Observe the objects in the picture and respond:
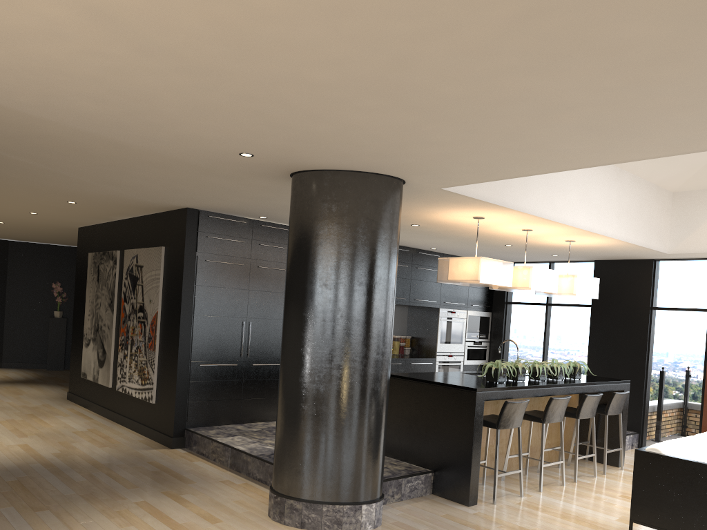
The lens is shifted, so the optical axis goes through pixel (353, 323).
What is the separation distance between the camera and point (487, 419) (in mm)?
5813

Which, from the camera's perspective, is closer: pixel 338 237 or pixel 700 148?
pixel 700 148

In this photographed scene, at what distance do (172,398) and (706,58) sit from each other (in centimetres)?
603

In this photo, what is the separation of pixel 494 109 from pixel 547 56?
0.64 meters

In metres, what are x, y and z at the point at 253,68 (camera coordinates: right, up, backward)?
(-0.45, 1.15, -2.74)

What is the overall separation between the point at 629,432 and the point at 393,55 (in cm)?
782

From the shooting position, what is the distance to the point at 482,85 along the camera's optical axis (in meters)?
2.76

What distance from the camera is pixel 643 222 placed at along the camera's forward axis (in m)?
7.56

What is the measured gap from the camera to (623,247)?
7766 mm

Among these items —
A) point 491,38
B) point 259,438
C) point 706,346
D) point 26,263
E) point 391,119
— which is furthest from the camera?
point 26,263

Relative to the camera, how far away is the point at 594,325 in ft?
30.7

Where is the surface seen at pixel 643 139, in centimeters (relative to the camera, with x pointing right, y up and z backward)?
(160, 102, -337)

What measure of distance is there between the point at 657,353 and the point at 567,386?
10.1 ft

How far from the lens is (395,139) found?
3702 millimetres

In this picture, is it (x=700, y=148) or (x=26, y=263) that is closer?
(x=700, y=148)

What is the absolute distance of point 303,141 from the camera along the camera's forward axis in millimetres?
3865

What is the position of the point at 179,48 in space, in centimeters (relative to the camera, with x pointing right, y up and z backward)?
(-74, 116, -258)

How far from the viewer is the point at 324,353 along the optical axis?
4.61 m

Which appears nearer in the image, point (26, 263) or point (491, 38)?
point (491, 38)

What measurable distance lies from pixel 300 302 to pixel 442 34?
2662 millimetres

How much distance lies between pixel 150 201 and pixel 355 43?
4746 millimetres

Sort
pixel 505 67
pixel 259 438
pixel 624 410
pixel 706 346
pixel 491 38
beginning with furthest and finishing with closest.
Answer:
pixel 706 346, pixel 624 410, pixel 259 438, pixel 505 67, pixel 491 38

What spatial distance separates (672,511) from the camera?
457 centimetres
